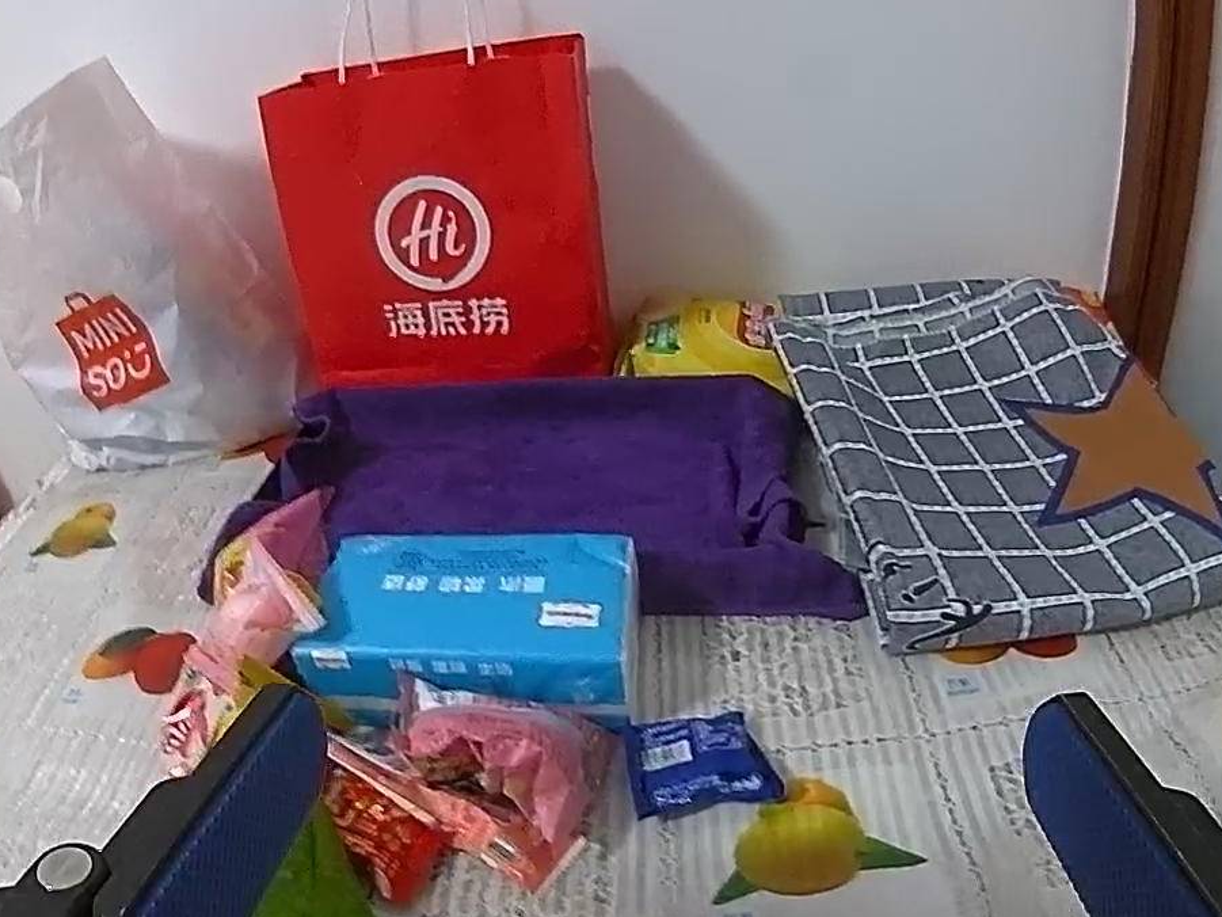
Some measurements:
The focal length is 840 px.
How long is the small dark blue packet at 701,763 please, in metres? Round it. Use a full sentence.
The object referred to as the small dark blue packet at 701,763 is roughly 0.06 metres long.
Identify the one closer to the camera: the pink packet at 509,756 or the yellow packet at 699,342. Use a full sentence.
Of the pink packet at 509,756 and the yellow packet at 699,342, the shallower in depth is the pink packet.
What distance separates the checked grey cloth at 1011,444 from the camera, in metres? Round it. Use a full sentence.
The estimated depth of the checked grey cloth at 1011,444 from the camera is 0.52 metres.
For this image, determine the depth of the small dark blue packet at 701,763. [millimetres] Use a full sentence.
The small dark blue packet at 701,763 lies at roughly 338 millimetres from the camera.
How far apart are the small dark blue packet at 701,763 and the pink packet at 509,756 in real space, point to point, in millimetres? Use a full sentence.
The small dark blue packet at 701,763 and the pink packet at 509,756 sit about 84 millimetres from each other.
